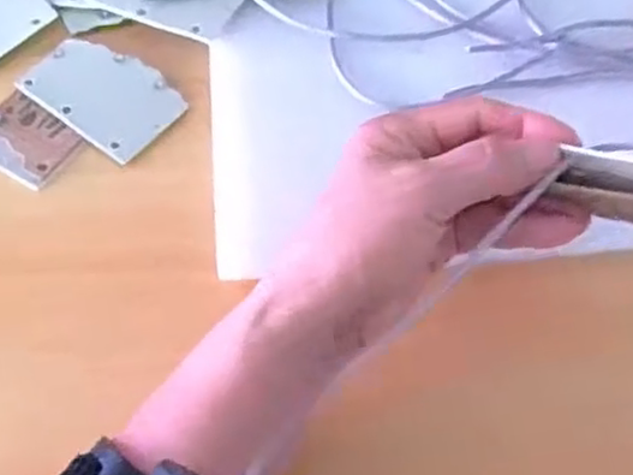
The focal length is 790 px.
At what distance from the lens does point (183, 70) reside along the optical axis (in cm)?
43.6

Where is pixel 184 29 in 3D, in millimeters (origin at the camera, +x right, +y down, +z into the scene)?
(-75, -116, 443)

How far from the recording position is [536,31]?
437 mm

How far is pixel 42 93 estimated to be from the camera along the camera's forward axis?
0.430 metres

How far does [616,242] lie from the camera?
33.6cm

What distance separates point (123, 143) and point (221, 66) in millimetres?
68

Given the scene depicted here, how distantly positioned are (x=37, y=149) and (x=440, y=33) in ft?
0.745

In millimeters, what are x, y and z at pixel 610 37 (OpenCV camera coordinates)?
(154, -105, 432)

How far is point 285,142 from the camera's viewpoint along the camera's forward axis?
400 millimetres

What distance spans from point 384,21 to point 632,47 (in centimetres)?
13.0

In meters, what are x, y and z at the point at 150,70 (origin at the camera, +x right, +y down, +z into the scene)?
(-0.093, -0.092, 0.437)

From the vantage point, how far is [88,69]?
437mm

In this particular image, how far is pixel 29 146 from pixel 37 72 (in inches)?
1.84

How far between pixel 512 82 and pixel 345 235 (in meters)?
0.170

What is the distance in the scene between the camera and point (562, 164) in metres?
0.308

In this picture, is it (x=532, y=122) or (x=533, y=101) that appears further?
(x=533, y=101)

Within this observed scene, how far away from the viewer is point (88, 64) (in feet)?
1.438

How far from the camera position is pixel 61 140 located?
0.421 metres

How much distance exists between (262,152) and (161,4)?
0.120 m
